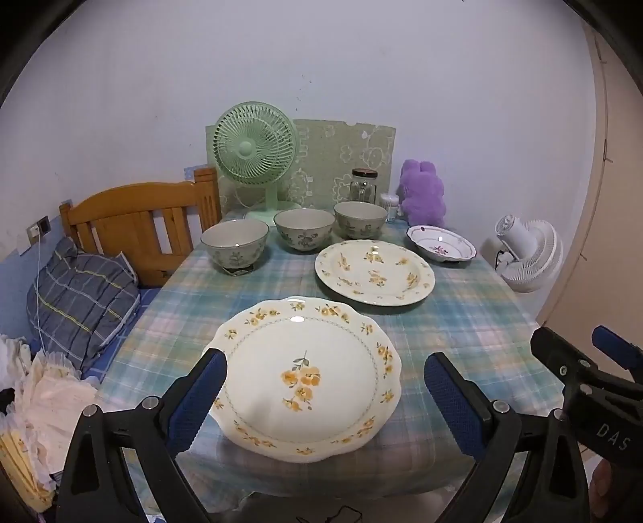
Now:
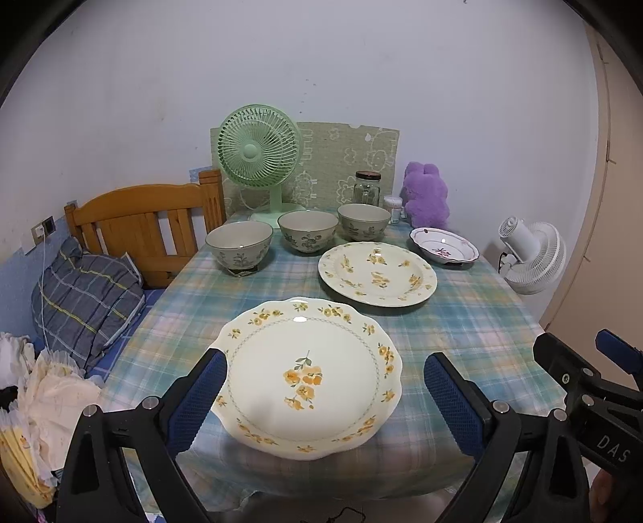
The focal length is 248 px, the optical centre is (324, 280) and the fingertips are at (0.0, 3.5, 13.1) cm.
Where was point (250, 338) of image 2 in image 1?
[246, 338]
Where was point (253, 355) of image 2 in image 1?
[250, 355]
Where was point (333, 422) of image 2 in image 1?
[332, 423]
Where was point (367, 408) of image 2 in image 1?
[367, 408]
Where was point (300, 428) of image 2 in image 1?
[299, 429]
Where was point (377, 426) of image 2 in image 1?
[377, 427]
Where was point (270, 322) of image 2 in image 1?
[267, 321]
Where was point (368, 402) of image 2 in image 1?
[367, 402]
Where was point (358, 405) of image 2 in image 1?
[357, 406]
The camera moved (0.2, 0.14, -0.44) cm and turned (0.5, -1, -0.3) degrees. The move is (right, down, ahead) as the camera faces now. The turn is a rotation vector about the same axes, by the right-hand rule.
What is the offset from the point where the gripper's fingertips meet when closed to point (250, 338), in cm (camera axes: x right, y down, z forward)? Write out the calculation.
In image 1: (246, 338)
Lens distortion: small
Without the rotation = (246, 338) rotated by (-0.5, 1, 0.3) degrees = (250, 340)
Parallax in y = 340 − 338 = 2 px, too small to triangulate
Estimated depth ≈ 29.6 cm
Right of the camera ≈ -9.3 cm
Down from the camera ≈ 7.2 cm
From the fingertips = (right, down, depth) − fingertips = (-9.3, 7.2, 29.6) − (0.0, 3.5, 13.1) = (-9.3, 3.7, 16.5) cm
Between the fingers? no
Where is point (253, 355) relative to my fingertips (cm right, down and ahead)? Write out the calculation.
In image 1: (250, 355)
Lens distortion: small
Without the rotation = (250, 355) rotated by (-0.5, 1, 0.3) degrees = (254, 357)
Parallax in y = 357 − 355 = 2 px, too small to triangulate
Estimated depth ≈ 28.0 cm
Right of the camera ≈ -8.5 cm
Down from the camera ≈ 8.9 cm
From the fingertips = (right, down, depth) − fingertips = (-8.5, 8.9, 28.0) − (0.0, 3.5, 13.1) = (-8.5, 5.4, 14.9) cm
Between the fingers? no
